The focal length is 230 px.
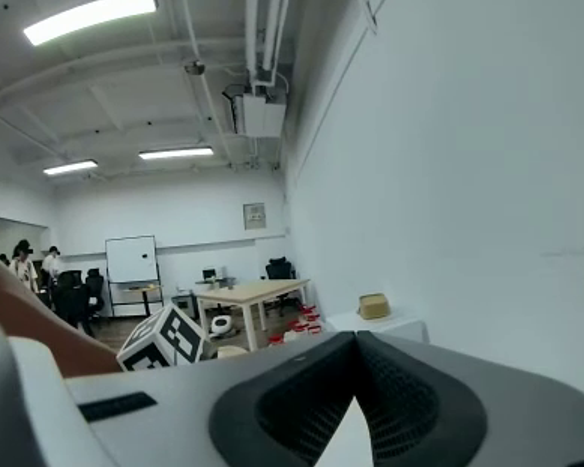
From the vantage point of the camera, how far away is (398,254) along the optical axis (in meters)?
0.85

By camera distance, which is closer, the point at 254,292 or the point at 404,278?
the point at 404,278

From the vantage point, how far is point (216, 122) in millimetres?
3170

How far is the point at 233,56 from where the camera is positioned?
94.97 inches

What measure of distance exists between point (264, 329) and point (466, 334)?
3.32 m

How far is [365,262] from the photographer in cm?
120.2

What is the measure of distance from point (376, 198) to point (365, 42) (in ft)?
2.69

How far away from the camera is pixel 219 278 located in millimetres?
4841

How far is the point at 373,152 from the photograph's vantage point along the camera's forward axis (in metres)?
0.97

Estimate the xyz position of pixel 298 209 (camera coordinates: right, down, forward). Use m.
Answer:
(0.084, -0.362, 3.455)

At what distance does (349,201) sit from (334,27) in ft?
4.68

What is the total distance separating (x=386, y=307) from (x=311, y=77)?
2396 mm

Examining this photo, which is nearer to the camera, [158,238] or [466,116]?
[466,116]

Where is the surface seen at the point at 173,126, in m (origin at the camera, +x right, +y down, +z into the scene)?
(-2.228, -1.849, 3.870)

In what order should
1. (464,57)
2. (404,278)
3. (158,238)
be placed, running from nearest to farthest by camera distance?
(464,57)
(404,278)
(158,238)

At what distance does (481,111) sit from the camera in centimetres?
37.4

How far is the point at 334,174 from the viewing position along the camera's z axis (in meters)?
1.60

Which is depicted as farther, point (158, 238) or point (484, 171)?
point (158, 238)

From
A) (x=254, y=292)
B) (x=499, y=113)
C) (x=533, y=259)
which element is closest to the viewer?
(x=533, y=259)

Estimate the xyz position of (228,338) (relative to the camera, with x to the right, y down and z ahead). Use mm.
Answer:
(-969, 1525, 3298)

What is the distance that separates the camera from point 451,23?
0.38m

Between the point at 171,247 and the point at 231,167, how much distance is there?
210.9 centimetres

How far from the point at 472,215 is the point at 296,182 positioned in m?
3.05
